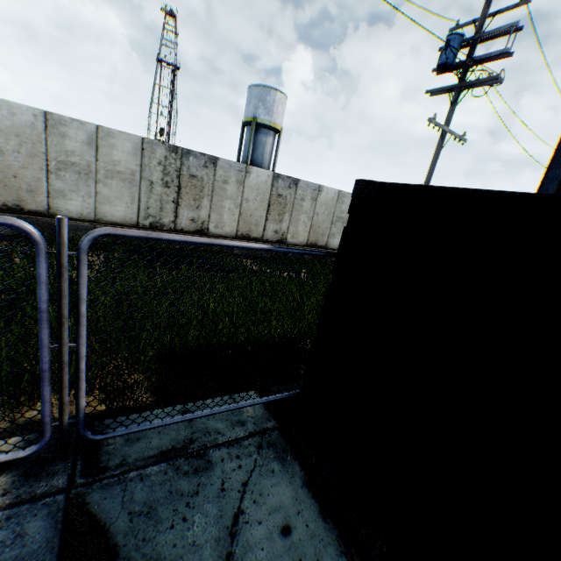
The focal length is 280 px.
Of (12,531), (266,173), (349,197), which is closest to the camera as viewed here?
(12,531)

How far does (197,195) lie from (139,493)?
9.65 meters

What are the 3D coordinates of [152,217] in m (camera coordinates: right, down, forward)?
(-4.54, -2.23, 9.98)

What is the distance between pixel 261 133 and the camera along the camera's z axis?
28516 millimetres

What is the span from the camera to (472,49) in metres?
8.79

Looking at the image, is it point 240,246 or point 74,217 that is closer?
point 240,246

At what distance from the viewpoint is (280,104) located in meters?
28.0

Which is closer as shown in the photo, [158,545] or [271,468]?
[158,545]

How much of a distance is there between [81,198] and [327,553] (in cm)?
1046

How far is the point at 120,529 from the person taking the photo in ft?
7.13

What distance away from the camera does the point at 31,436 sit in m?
2.72

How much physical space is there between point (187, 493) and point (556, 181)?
22.8 ft

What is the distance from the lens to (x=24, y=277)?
5.38 meters

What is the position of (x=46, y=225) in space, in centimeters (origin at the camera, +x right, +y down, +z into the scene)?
(-716, -168, 859)

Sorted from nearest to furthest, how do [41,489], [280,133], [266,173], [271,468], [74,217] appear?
1. [41,489]
2. [271,468]
3. [74,217]
4. [266,173]
5. [280,133]

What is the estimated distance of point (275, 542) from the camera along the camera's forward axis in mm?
2301

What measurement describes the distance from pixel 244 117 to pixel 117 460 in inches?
1251

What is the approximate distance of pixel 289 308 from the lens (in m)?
7.25

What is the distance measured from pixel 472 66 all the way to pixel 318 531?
12523 mm

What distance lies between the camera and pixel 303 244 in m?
13.6

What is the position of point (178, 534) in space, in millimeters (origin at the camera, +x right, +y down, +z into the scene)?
(-807, 2006, 2217)

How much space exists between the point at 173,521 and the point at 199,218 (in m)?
9.81

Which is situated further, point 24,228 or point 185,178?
point 185,178
